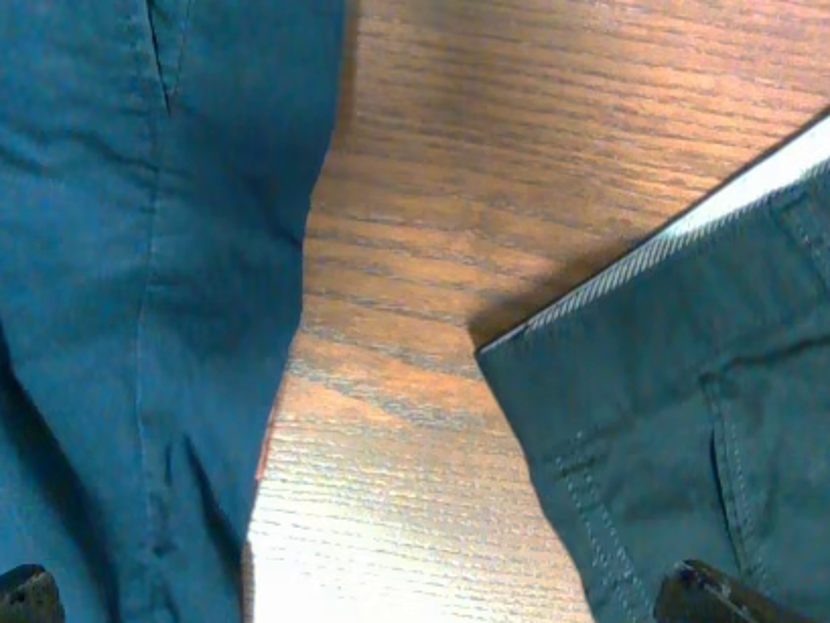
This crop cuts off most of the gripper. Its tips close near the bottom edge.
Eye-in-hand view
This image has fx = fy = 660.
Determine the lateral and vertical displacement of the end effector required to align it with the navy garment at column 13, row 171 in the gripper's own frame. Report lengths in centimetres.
left 9.5 / up 4.1
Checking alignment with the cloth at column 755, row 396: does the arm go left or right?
right
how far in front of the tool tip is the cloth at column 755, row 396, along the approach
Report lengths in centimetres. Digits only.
13.4
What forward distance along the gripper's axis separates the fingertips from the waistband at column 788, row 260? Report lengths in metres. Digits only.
0.156
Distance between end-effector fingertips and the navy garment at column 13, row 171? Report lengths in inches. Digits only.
6.1
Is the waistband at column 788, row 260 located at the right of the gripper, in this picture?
Yes.
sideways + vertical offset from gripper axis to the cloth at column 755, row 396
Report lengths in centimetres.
right 14.0 / down 4.0
